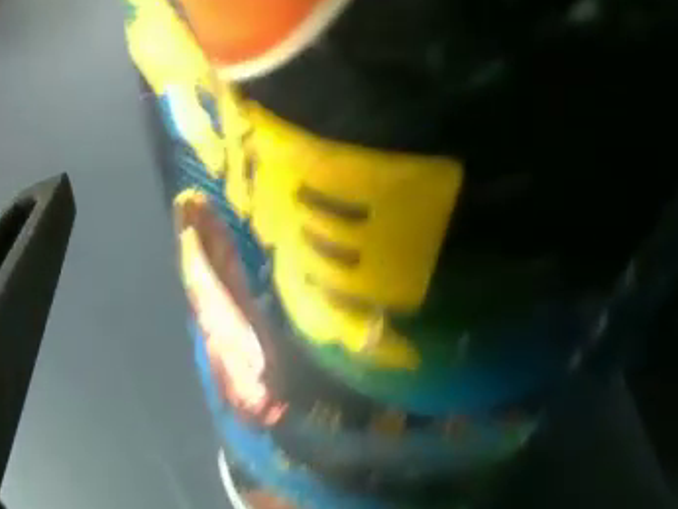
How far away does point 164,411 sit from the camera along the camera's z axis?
18.4cm

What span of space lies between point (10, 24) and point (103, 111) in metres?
0.09

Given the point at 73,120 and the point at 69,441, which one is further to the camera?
the point at 73,120

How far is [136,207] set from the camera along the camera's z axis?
0.23 metres

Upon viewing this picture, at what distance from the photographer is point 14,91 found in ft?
0.86

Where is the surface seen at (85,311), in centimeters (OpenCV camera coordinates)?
(-8.2, 1.8, 20.2)

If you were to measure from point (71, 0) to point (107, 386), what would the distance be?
0.21 m

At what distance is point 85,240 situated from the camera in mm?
218

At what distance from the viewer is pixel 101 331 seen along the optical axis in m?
0.20

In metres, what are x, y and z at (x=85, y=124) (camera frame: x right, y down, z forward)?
(-0.104, -0.053, 0.252)

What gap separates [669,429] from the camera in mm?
97

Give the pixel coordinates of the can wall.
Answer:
[321, 258]

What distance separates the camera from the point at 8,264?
0.291 feet

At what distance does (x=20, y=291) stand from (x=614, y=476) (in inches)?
5.96

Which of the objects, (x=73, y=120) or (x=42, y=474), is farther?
(x=73, y=120)

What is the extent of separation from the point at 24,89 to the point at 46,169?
5.4cm

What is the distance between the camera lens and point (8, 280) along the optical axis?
87mm
